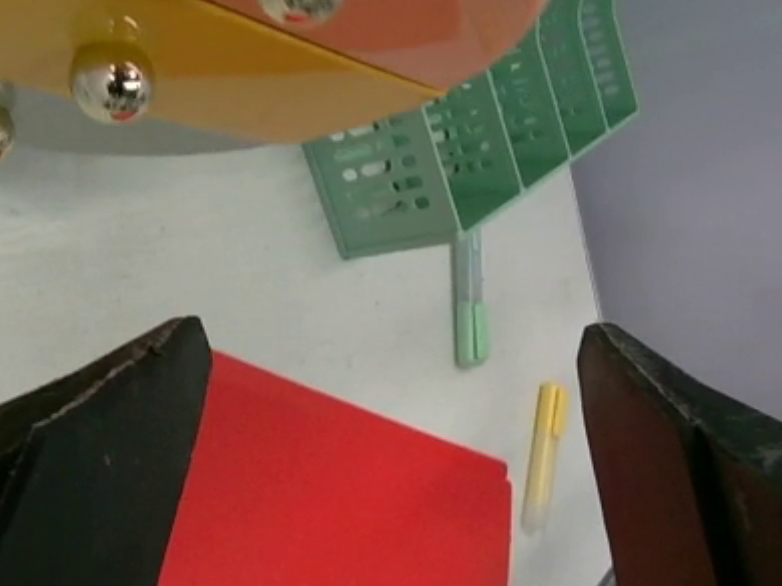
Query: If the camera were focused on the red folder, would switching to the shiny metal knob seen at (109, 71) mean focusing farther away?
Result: no
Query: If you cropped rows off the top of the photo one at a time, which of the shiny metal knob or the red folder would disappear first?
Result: the shiny metal knob
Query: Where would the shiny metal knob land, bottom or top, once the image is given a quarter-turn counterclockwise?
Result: bottom
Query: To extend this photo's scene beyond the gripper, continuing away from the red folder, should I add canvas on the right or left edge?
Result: right
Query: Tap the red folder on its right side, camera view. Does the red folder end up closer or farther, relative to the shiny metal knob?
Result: closer
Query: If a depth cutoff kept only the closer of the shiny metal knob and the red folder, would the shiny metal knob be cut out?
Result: no
